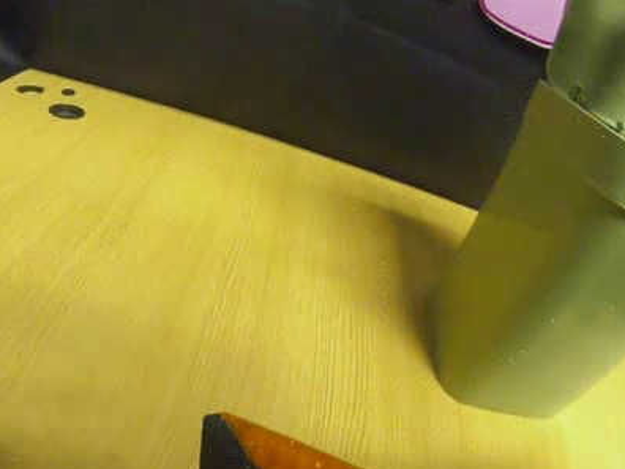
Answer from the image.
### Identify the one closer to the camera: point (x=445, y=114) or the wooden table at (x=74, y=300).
That's the wooden table at (x=74, y=300).

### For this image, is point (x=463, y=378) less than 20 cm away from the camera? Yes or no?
No.

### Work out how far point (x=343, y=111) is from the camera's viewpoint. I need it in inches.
About 29 in from the camera.

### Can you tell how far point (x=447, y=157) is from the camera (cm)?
Roughly 77 cm.

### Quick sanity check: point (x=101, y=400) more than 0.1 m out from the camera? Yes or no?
Yes.

